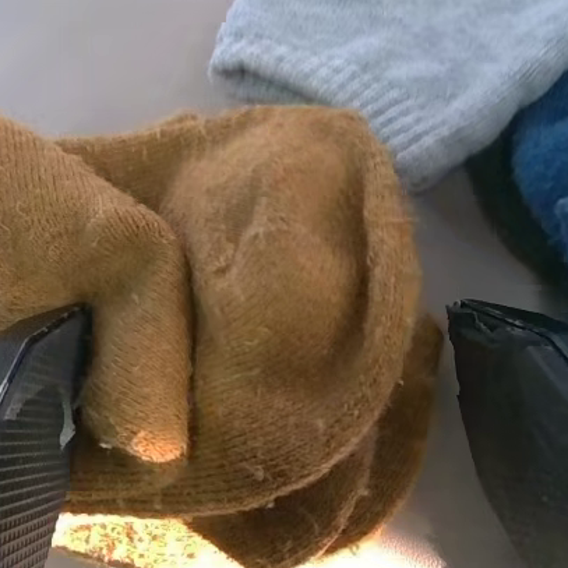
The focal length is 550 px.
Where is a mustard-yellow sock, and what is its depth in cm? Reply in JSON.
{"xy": [240, 311], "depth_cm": 8.0}
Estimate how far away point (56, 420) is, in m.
0.078
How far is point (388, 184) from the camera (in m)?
0.087
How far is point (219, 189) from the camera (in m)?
0.094
